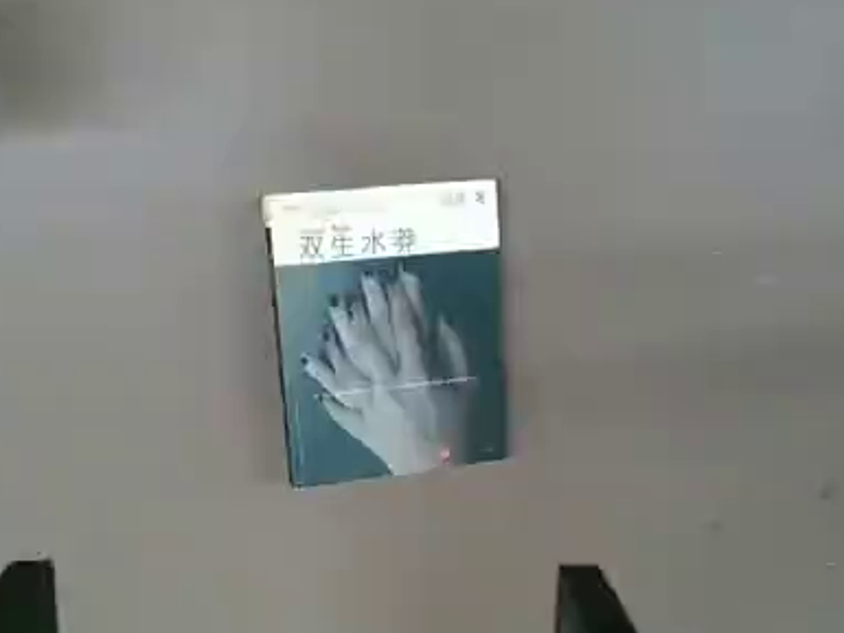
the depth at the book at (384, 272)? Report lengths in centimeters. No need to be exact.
about 61 cm

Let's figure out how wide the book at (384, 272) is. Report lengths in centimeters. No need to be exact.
about 16 cm

